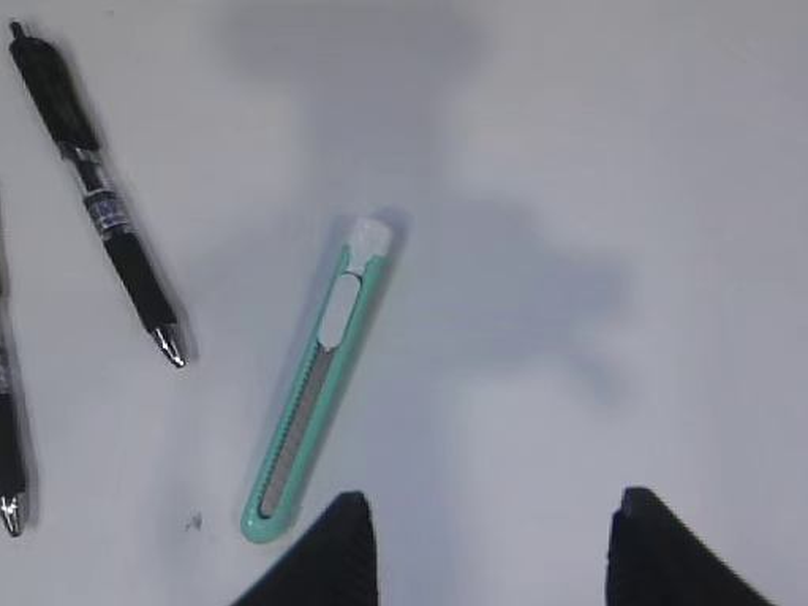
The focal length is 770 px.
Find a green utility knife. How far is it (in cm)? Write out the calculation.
Pixel: (326, 363)
Endpoints: (259, 542), (379, 220)
Span in the image = √((379 − 259)² + (542 − 220)²) = 344 px
Actual span ≈ 12.8 cm
Distance = focal length × actual span ÷ span in the image = 770 × 12.8 ÷ 344 = 28.7 cm
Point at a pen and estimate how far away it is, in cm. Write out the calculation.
Pixel: (41, 67)
Endpoints: (27, 35), (180, 365)
Span in the image = √((180 − 27)² + (365 − 35)²) = 364 px
Actual span ≈ 13.9 cm
Distance = focal length × actual span ÷ span in the image = 770 × 13.9 ÷ 364 = 29.4 cm
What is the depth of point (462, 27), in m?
0.299
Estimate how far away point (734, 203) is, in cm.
29.3
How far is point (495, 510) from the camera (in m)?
0.295
